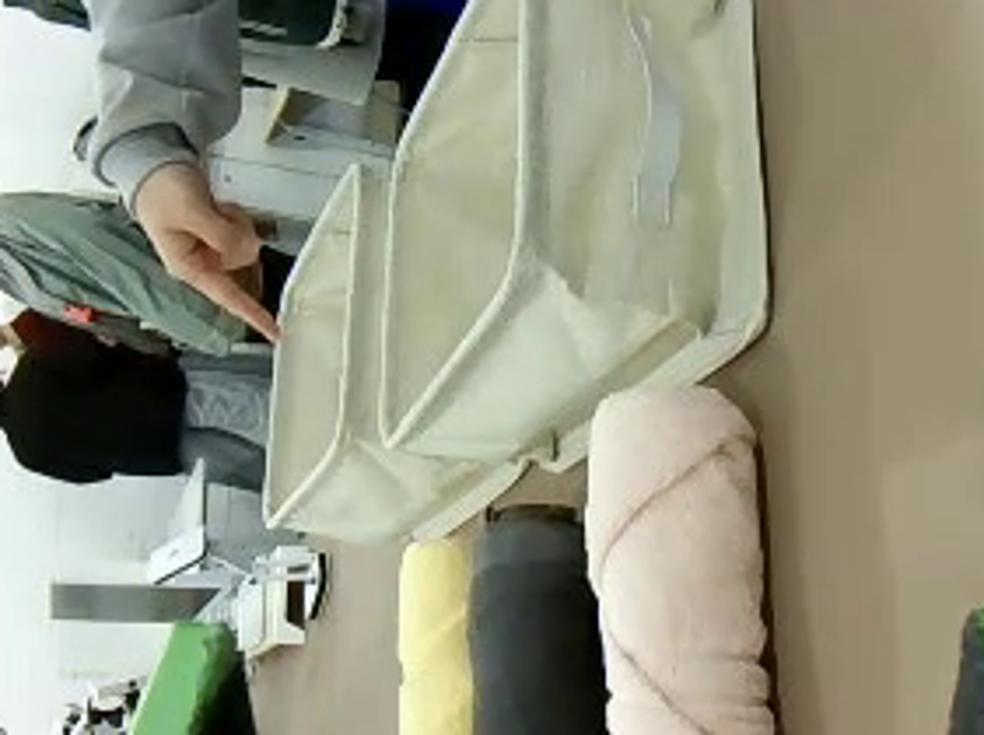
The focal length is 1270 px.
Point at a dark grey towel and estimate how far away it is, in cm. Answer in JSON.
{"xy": [534, 610], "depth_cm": 67.3}
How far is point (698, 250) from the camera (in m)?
0.60
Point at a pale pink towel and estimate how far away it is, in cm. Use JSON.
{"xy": [674, 530], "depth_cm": 54.1}
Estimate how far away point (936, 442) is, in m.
0.48
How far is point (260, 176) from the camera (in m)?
3.99
